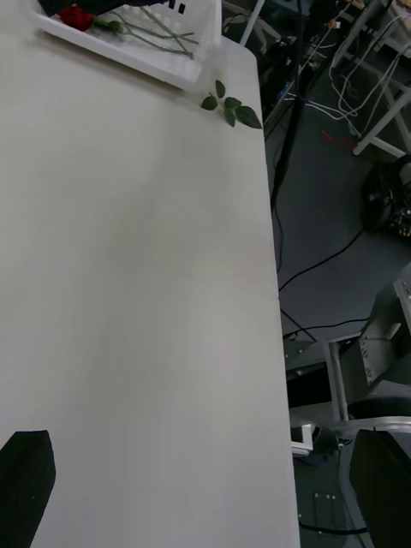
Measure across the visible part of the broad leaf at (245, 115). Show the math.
Actual span: about 6.5 cm
Endpoints: (235, 110), (260, 122)
Span in the image = sqrt((260 - 235)^2 + (122 - 110)^2) = 28 px
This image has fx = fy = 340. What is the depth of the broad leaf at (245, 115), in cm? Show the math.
Distance = focal length * actual span / span in the image = 340 * 6.5 / 28 = 78.9 cm
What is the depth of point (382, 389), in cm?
57.4
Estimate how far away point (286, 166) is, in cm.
144.4
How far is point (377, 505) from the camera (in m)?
0.089
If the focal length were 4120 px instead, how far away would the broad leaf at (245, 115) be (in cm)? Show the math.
Distance = focal length * actual span / span in the image = 4120 * 6.5 / 28 = 956.4 cm
